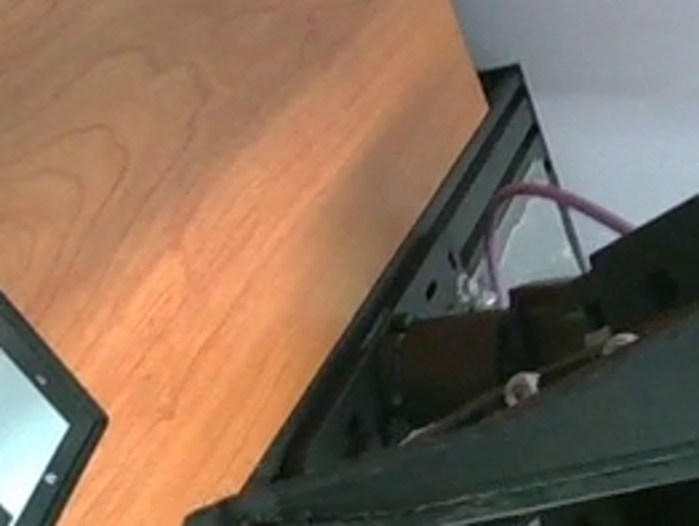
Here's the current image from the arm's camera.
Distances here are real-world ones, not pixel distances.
(1) What is the Euclidean distance between the spot at 76,313 and the spot at 265,327? Reply in plain English.
Solution: 0.108 metres
(2) What is the Euclidean distance between the spot at 654,68 and the spot at 246,9? Reply in plain English.
Solution: 0.358 metres
(3) What is the Euclidean distance between the spot at 601,233 and the spot at 9,316? Reply in plain English.
Solution: 0.581 metres
(4) Need the closer of the spot at 246,9 and the spot at 404,20 to the camera. Reply in plain English.
Solution: Should be the spot at 246,9.
(5) Need the closer of the spot at 601,233 and the spot at 76,313 to the camera. Reply in plain English.
Solution: The spot at 76,313 is in front.
